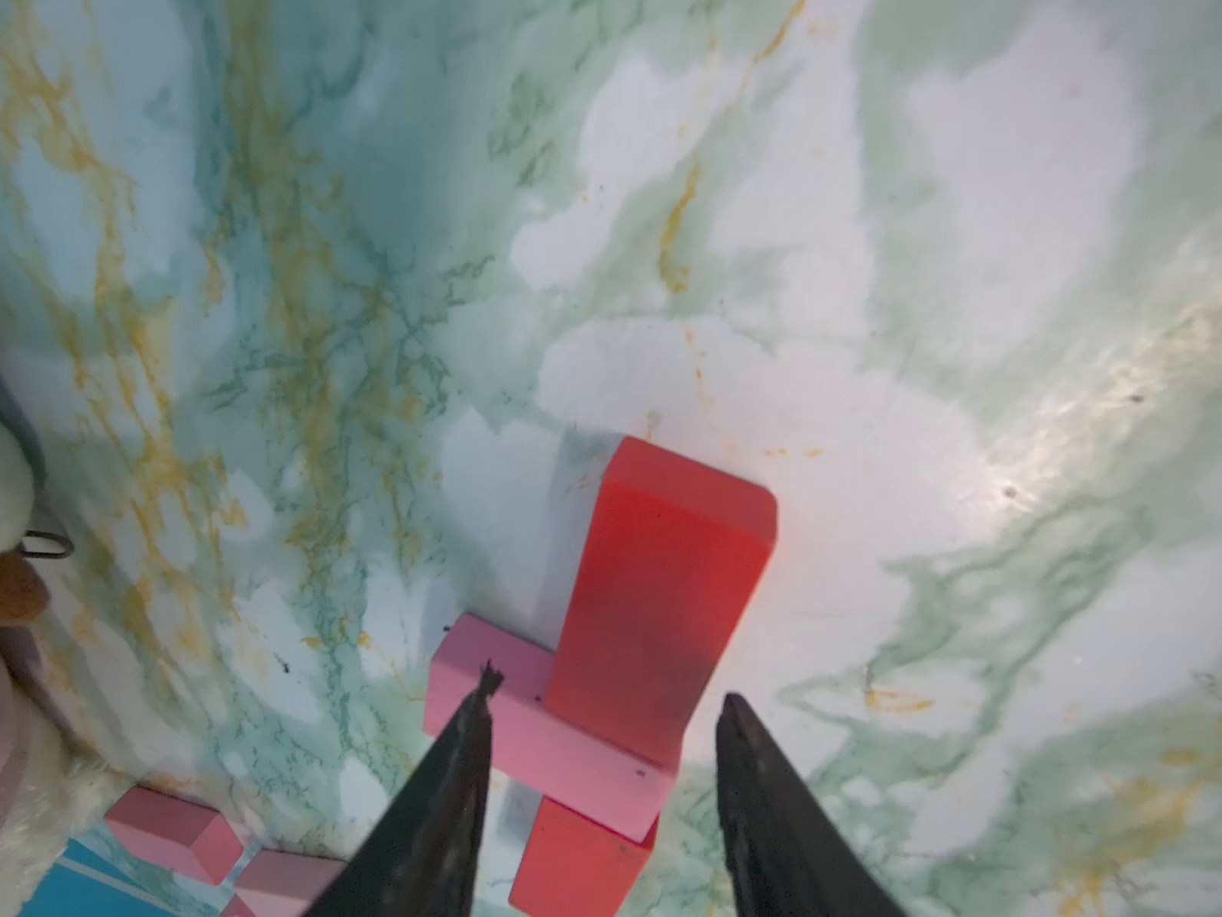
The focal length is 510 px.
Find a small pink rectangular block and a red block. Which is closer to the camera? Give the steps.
Small pink rectangular block: at (282, 883), depth: about 21.4 cm
Red block: at (582, 864), depth: about 13.2 cm
Comparison: 13.2 < 21.4
Closer to the camera: red block
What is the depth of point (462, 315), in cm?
9.8
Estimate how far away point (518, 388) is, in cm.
10.1
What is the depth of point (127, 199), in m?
0.11
